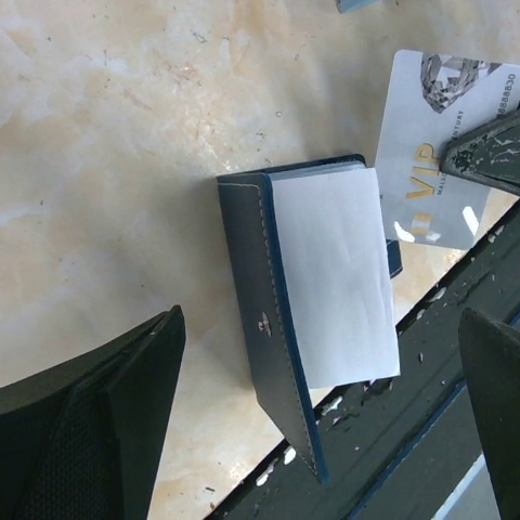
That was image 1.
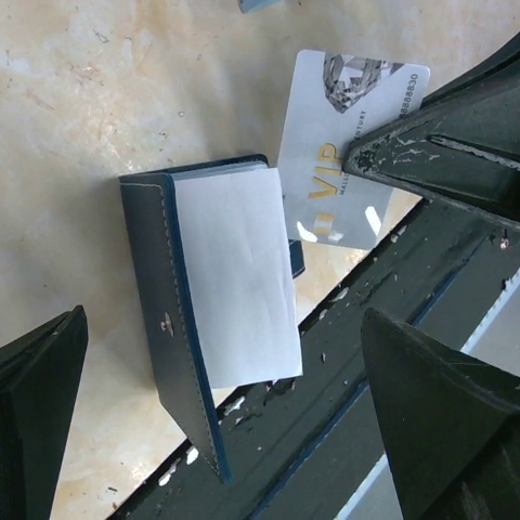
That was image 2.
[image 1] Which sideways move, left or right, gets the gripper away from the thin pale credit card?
left
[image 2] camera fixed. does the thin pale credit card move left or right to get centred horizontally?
left
